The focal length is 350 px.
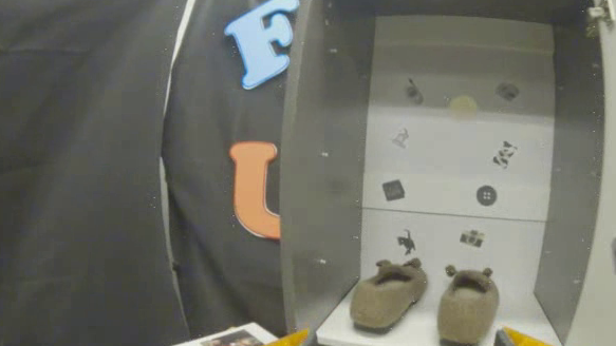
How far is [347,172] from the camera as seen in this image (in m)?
0.558

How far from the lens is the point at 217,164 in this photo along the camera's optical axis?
106.3cm

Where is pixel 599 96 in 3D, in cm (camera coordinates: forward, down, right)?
(31.2, -12.9, 35.1)

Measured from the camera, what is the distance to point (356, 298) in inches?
16.32

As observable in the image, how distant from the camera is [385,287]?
1.353 ft

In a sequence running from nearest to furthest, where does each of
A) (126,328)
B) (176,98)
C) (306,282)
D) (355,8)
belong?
1. (306,282)
2. (355,8)
3. (126,328)
4. (176,98)

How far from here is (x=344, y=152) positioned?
1.785ft

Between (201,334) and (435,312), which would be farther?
(201,334)

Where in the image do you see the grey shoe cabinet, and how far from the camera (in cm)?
(323, 135), 46.8 cm

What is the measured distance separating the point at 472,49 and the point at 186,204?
960 millimetres

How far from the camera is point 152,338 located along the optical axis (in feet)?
3.291

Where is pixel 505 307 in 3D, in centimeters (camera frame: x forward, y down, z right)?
(47.0, 26.0, 32.3)

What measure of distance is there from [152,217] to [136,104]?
0.423m

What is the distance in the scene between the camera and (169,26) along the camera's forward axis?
1099 mm

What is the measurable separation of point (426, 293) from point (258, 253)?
0.542 metres

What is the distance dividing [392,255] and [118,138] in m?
0.904

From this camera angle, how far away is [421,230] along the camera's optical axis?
1.977 ft

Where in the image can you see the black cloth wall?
(54, 189)

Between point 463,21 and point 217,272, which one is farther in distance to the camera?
point 217,272
